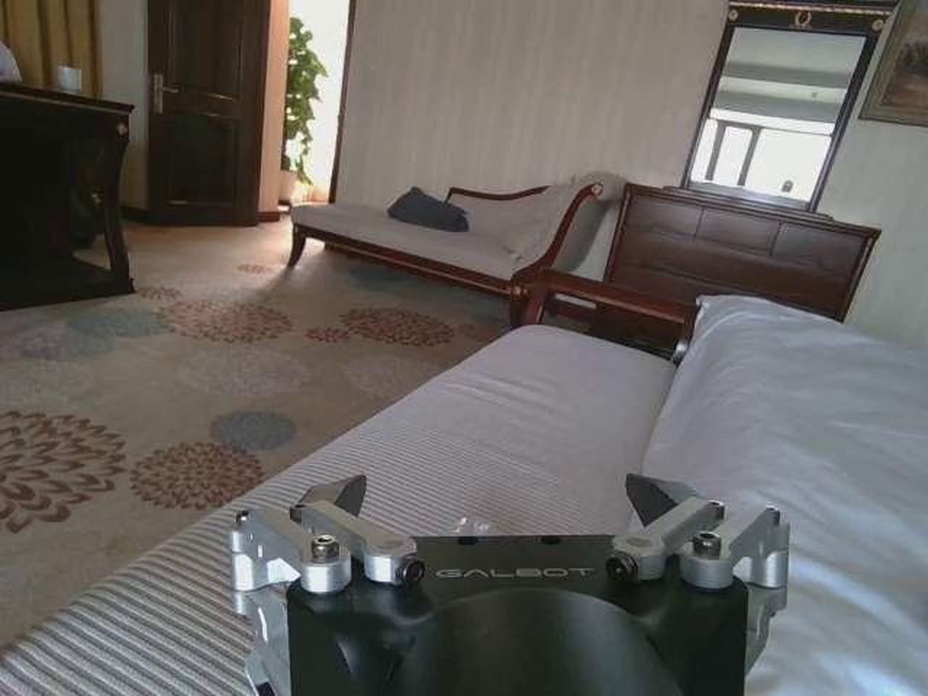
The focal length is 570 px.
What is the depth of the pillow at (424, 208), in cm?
338.1
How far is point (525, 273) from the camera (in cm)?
288.1
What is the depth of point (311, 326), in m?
2.50
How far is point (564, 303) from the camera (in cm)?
347.0
